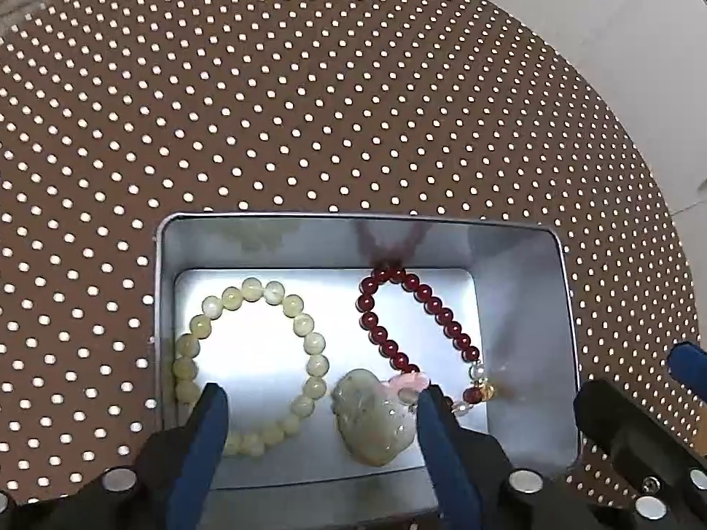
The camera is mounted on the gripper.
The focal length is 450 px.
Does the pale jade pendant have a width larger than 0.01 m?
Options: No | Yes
Yes
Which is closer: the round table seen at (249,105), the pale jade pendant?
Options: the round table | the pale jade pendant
the pale jade pendant
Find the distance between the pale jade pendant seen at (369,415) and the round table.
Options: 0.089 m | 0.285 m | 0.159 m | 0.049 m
0.159 m
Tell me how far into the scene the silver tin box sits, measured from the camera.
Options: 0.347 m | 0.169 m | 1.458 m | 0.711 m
0.169 m
